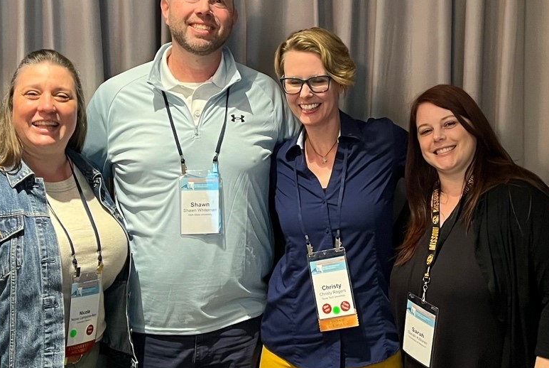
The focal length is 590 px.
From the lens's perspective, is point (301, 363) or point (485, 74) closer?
point (301, 363)

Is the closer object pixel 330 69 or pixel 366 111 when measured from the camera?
pixel 330 69

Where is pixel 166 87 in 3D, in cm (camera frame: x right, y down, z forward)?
(-37, -33, 201)

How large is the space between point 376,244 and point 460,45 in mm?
887

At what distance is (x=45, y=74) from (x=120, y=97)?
352 mm

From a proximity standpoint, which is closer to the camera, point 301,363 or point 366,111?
point 301,363

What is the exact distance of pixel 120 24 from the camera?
7.23ft

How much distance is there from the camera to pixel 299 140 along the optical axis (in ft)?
6.67

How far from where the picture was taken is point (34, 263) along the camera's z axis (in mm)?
1617

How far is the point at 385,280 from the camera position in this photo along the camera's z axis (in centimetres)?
196

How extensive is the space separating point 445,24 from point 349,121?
54cm

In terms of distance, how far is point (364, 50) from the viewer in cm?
232

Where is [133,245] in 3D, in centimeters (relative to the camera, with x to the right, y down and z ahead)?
(-47, 21, 197)

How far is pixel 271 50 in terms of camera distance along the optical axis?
229 centimetres

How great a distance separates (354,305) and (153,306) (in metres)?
0.66

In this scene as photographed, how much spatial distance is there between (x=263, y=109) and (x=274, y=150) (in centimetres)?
15

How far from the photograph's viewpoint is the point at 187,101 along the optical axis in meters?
2.02

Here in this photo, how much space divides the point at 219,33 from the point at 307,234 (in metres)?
0.74

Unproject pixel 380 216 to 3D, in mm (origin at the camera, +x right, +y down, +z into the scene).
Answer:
(341, 104, 1930)

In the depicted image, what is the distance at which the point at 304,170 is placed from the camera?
1.99m

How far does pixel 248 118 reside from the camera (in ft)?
6.70
